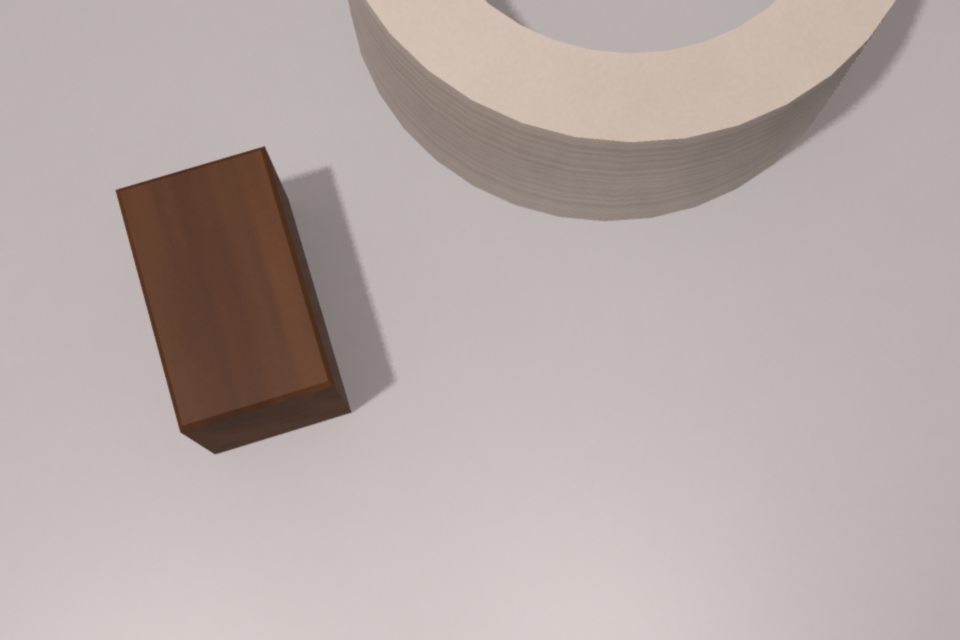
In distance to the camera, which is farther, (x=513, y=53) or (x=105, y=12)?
(x=105, y=12)

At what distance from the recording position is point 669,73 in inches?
9.44

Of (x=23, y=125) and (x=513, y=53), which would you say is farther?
(x=23, y=125)

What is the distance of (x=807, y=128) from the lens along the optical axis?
0.283 m

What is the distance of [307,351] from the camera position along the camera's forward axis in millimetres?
243

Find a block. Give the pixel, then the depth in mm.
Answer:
[232, 302], 245 mm

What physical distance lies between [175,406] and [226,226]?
1.31 inches

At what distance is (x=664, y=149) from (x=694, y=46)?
0.060 feet

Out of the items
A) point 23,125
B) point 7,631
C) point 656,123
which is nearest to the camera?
point 656,123

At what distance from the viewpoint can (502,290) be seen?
281 millimetres

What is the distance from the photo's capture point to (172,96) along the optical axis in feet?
0.950

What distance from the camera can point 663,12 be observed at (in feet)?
0.964

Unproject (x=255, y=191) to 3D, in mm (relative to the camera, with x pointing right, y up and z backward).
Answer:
(-40, 23, -249)

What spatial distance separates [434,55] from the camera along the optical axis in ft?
0.788

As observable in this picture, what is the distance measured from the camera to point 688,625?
267 mm

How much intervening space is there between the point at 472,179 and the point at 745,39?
66 millimetres

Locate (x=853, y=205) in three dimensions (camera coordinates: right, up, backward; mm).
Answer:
(77, 23, -285)
